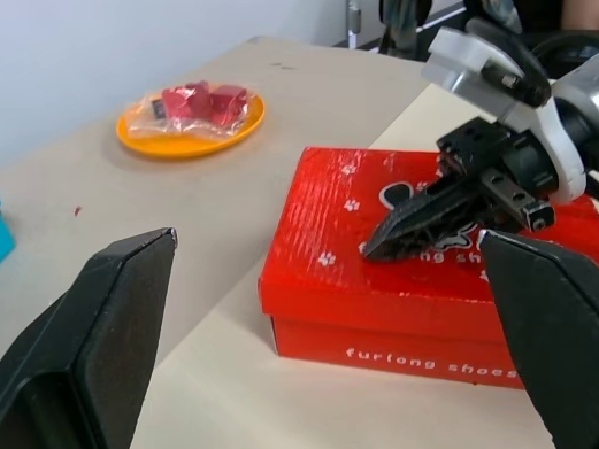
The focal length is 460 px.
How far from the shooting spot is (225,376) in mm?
307

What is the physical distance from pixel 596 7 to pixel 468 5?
0.862ft

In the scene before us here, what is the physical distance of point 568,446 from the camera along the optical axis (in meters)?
0.072

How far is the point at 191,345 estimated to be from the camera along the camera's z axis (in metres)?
0.329

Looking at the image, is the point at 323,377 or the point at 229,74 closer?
the point at 323,377

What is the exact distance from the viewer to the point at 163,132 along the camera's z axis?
0.529 m

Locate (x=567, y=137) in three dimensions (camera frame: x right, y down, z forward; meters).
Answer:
(0.139, -0.045, 0.235)

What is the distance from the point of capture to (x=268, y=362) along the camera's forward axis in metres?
0.313

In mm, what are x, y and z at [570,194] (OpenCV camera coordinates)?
(144, -16, 241)

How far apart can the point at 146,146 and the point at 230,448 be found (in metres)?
0.373

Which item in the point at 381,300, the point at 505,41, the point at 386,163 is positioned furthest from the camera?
the point at 386,163

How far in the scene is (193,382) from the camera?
305 millimetres

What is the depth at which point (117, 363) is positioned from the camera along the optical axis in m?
0.069

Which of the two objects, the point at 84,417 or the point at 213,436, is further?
the point at 213,436

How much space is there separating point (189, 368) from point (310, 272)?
0.118 meters

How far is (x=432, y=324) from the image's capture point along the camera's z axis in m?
0.258

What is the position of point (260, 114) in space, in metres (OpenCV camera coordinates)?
(-0.049, -0.139, 0.570)

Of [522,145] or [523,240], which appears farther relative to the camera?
[522,145]

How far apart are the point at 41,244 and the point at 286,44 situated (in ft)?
1.851

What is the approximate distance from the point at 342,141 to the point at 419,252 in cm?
28.6

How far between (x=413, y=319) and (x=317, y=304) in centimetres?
5.5

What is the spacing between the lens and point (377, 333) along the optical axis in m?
0.273

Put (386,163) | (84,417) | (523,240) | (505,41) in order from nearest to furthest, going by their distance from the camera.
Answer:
(84,417) < (523,240) < (505,41) < (386,163)
